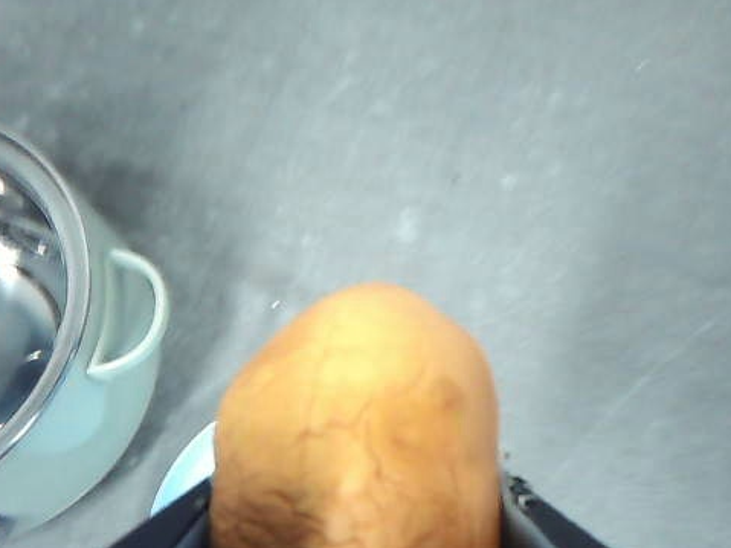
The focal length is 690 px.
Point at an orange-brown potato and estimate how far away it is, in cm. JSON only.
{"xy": [357, 409], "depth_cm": 9.6}
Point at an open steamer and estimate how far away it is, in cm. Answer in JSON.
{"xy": [83, 425], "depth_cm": 38.1}
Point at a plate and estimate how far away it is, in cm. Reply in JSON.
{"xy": [183, 464], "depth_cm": 44.4}
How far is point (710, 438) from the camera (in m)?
0.46
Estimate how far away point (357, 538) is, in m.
0.09
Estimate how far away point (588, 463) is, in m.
0.46
